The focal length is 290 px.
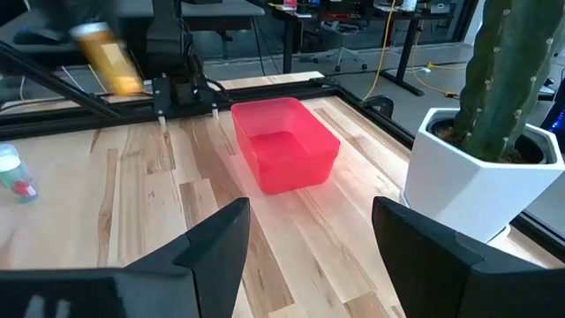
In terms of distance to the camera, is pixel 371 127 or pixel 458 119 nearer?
pixel 458 119

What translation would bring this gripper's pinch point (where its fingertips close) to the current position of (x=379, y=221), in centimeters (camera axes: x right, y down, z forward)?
(2.1, 0.3, -1.0)

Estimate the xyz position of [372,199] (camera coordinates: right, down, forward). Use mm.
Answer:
(121, 57, 418)

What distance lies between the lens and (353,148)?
1.727 ft

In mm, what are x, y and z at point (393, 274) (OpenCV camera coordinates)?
(33, 36, 90)

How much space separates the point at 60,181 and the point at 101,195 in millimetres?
78

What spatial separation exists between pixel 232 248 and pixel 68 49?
3.110 ft

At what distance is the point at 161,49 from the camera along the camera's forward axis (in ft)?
1.65

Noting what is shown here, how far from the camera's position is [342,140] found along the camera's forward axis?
551 mm

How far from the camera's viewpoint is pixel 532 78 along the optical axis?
0.25 meters

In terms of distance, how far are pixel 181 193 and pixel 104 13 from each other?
23.6 cm

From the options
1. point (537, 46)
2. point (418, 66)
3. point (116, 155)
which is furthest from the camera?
point (418, 66)

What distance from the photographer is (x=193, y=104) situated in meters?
0.59

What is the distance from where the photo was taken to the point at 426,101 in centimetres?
291.0

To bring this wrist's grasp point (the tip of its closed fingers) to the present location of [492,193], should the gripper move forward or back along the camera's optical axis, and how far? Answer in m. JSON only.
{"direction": "forward", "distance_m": 0.166}

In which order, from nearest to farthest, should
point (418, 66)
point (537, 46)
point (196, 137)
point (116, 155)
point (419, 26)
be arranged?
point (537, 46) < point (116, 155) < point (196, 137) < point (419, 26) < point (418, 66)

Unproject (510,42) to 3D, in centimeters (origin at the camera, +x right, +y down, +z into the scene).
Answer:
(19.2, -10.1, 24.6)

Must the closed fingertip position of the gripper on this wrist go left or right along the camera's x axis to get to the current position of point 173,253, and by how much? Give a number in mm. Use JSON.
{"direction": "left", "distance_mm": 37}

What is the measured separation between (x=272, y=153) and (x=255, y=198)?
0.12m

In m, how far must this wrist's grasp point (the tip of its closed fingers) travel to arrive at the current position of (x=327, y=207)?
0.30

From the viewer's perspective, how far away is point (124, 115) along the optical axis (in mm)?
555

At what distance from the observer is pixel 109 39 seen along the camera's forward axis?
0.847 feet

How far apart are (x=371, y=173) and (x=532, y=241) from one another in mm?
222

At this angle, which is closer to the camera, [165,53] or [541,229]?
[541,229]

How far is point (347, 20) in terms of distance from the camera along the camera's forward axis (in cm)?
235.8

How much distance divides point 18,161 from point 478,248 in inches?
19.17

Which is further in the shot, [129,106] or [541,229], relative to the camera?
[129,106]
